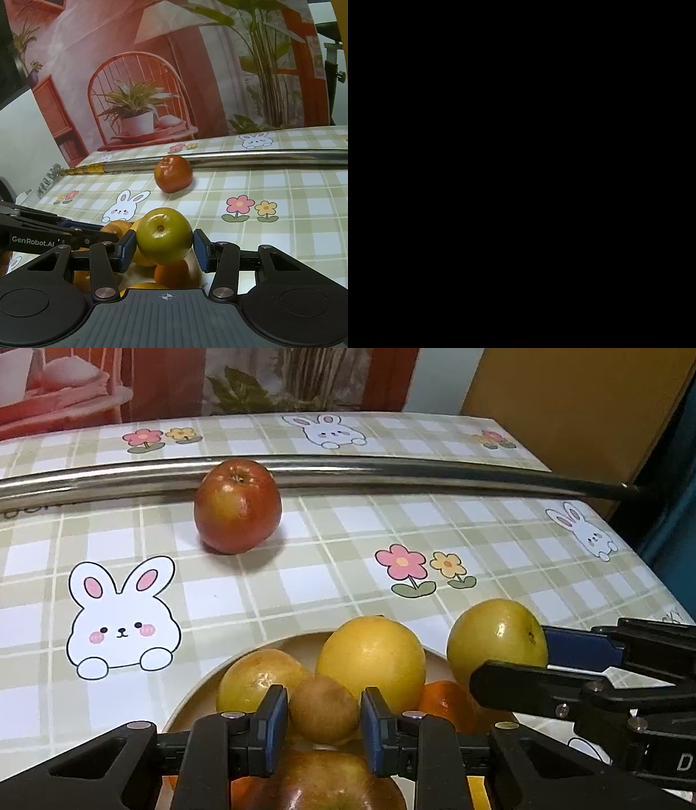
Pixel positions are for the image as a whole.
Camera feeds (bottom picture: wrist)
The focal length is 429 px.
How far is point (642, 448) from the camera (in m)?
0.49
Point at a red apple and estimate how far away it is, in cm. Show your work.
Location: (239, 506)
Opposite edges: (194, 518), (279, 492)
Size in pixels = sqrt((279 - 194)^2 + (518 - 492)^2) = 89 px
Actual size ≈ 5.9 cm
Distance from the camera = focal length * actual size / size in pixels = 429 * 5.9 / 89 = 28.4 cm
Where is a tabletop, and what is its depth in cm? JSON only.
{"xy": [15, 579], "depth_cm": 23.6}
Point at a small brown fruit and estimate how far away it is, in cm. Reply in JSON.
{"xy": [325, 708], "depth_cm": 14.1}
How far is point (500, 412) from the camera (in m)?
0.59
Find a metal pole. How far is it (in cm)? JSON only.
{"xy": [386, 468], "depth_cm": 36.6}
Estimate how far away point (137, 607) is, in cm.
24.5
